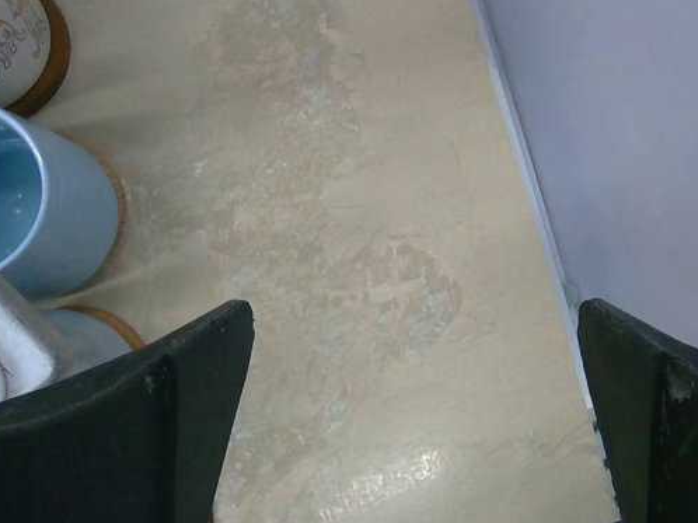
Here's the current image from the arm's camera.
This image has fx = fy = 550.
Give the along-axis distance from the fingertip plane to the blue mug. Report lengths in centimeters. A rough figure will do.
15

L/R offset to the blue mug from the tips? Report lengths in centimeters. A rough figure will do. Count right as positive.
-23

